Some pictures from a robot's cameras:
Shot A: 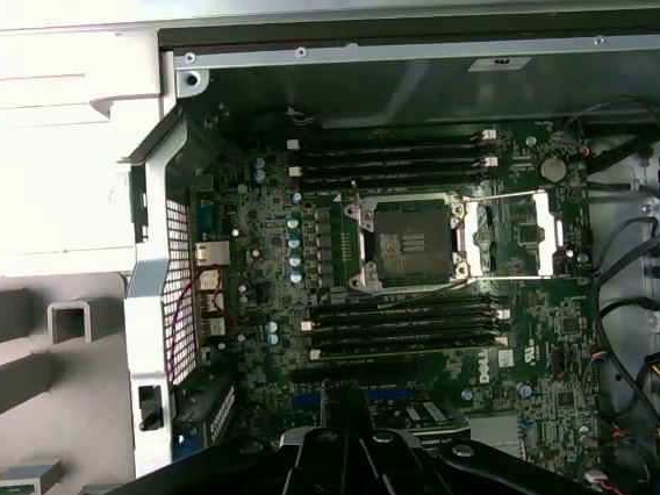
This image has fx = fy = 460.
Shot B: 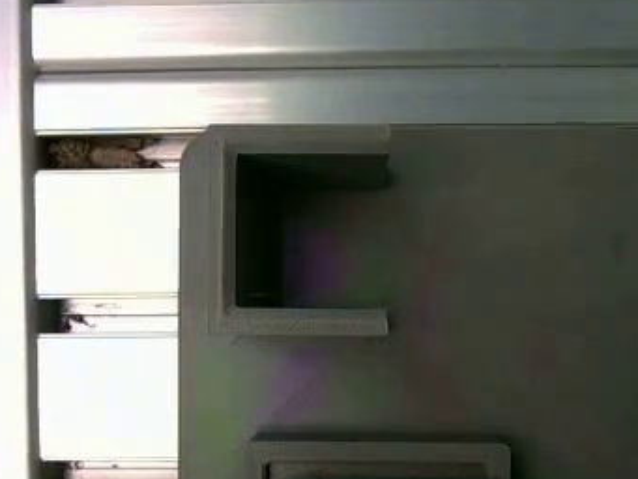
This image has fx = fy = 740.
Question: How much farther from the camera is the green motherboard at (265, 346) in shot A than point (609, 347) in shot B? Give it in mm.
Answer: 186 mm.

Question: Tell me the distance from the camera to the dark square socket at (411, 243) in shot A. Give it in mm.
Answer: 357 mm.

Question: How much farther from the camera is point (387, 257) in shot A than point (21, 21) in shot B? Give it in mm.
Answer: 168 mm.

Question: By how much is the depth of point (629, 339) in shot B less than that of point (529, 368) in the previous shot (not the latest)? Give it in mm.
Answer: 197 mm.

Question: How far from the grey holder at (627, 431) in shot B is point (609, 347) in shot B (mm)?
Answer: 20 mm.

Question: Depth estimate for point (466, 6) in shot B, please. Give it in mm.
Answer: 183 mm.

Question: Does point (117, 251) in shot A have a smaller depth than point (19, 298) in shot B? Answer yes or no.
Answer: No.

